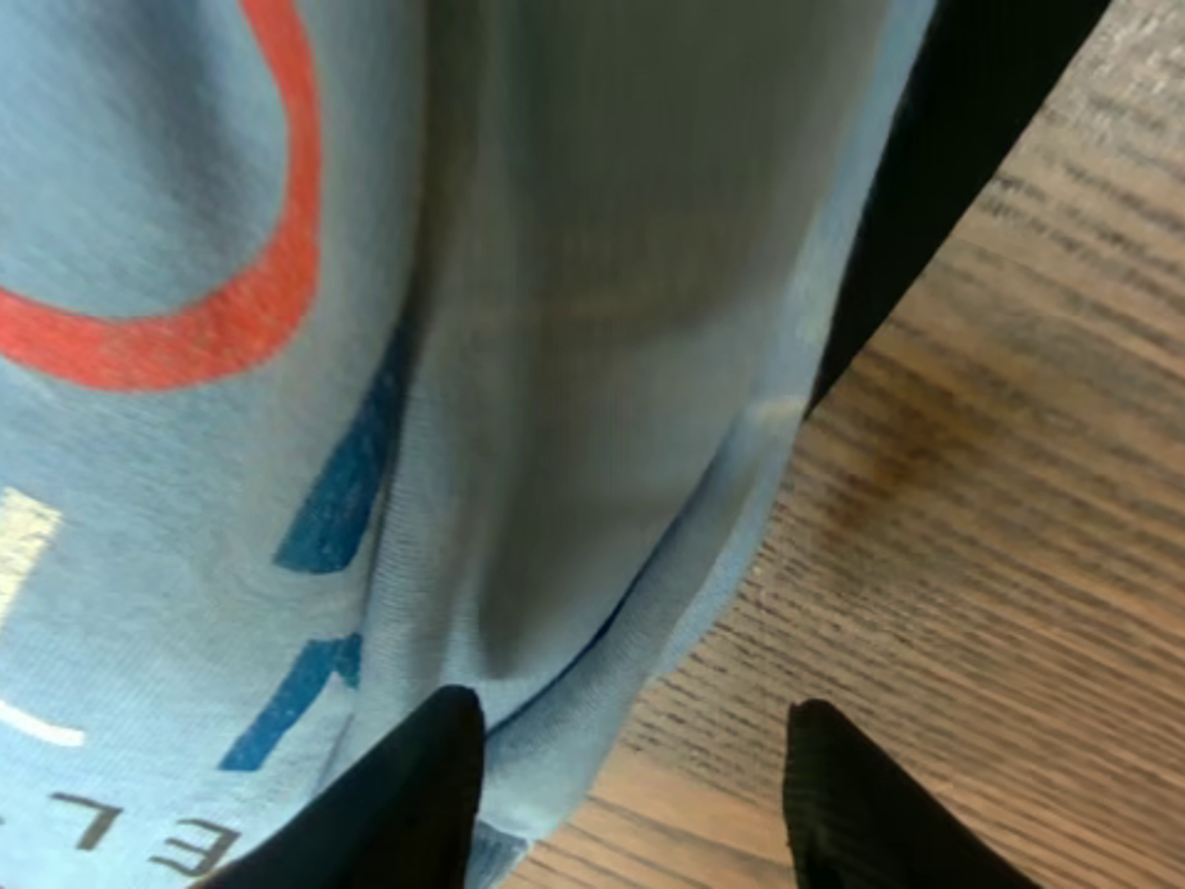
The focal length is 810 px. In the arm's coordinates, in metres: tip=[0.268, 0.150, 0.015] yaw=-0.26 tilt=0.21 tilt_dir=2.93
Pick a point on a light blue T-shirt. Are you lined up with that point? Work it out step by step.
Light blue T-shirt: at (344, 280)
Where the gripper would land: (659, 639)
Gap right in the picture ≈ -0.027 m
Gap up in the picture ≈ 0.053 m
Picture right, in the arm's axes = (cos(yaw), sin(yaw)) = (cos(-0.26), sin(-0.26)) = (0.966, -0.257)
Picture up, in the arm's axes = (-sin(yaw), cos(yaw)) = (0.257, 0.966)
Move = gap right · picture right + gap up · picture up = -0.027 · (0.966, -0.257) + 0.053 · (0.257, 0.966) = (-0.012, 0.058) m
Target = tip + move = (0.268, 0.150) + (-0.012, 0.058) = (0.256, 0.208) m
Distance to move = √((-0.012)² + 0.058²) = 0.059 m
Lined up (within 0.02 m)? 0.059 ≥ 0.02, so no
